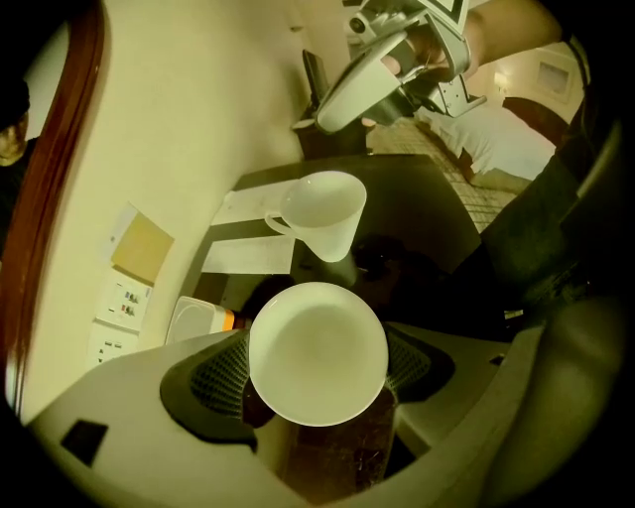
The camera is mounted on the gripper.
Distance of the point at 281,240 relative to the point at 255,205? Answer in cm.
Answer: 12.9
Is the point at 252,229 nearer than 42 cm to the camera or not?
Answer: Yep.
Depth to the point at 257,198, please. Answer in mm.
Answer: 321
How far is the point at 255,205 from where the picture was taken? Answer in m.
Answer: 0.309
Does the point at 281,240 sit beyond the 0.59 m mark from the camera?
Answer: Nope.
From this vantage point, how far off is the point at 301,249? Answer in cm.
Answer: 22.8
